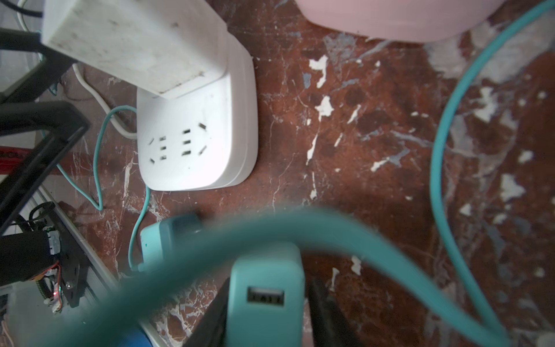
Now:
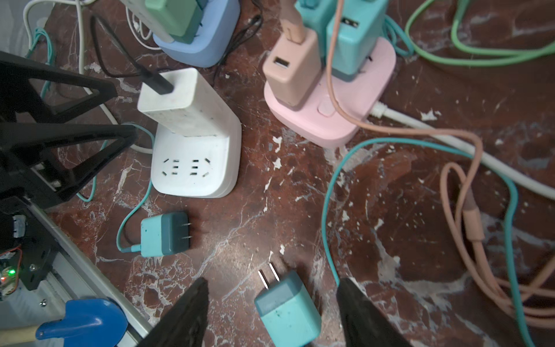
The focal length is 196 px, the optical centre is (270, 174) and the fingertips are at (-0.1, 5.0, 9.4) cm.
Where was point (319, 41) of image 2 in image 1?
out of view
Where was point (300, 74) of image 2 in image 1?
out of view
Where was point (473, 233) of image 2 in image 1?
out of view
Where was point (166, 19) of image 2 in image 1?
out of view
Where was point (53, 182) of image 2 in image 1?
out of view
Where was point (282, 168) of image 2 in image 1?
[336, 113]
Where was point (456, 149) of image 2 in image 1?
out of view
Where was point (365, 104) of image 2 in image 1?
out of view
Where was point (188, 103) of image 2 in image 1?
out of view
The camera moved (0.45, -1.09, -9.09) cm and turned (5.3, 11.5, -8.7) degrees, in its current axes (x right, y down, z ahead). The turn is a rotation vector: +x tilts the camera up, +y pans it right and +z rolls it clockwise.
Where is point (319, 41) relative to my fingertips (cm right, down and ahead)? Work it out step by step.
Match in image 1: out of view, so can't triangulate
Depth: about 14.5 cm
Right of the camera: about 3.6 cm
Down from the camera: about -9.2 cm
Offset = (right, down, depth) - fingertips = (3.6, -9.2, 14.5) - (-0.1, 5.0, 9.4) = (3.7, -14.2, 5.1) cm
Between the fingers? no
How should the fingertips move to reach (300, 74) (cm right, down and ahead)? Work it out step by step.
Match in image 1: out of view, so can't triangulate
Depth: about 14.2 cm
Right of the camera: about 2.2 cm
Down from the camera: about -6.8 cm
Offset = (right, down, depth) - fingertips = (2.2, -6.8, 14.2) - (-0.1, 5.0, 9.4) = (2.3, -11.8, 4.8) cm
Between the fingers? no
